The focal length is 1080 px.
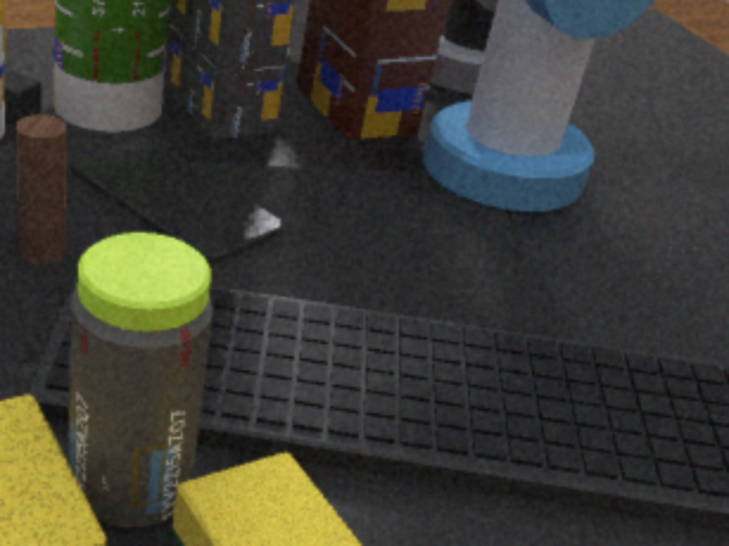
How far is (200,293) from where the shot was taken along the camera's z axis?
0.448 m

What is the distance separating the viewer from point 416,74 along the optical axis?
88.3cm

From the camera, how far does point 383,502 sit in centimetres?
55.5

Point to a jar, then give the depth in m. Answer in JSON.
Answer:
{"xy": [136, 373], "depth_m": 0.447}

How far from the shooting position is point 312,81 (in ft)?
3.057

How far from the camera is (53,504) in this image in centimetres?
45.7
